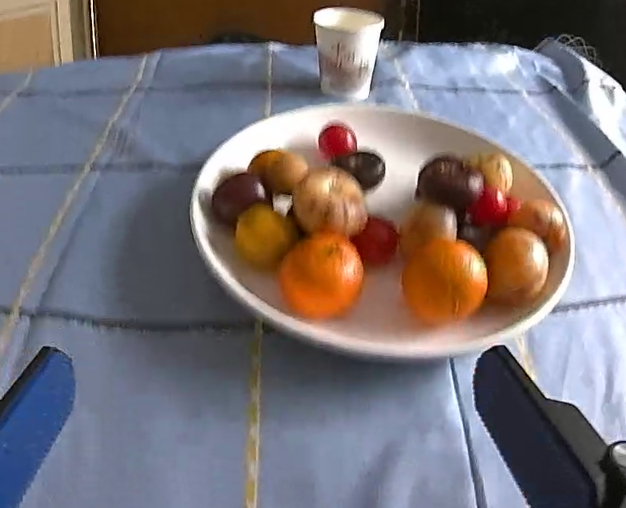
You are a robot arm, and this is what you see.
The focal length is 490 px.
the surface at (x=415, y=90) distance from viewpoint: 20.7 inches.
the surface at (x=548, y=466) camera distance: 3.1 inches.
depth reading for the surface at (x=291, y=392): 9.9 inches.
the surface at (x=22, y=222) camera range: 13.1 inches.
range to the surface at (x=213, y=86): 20.3 inches.
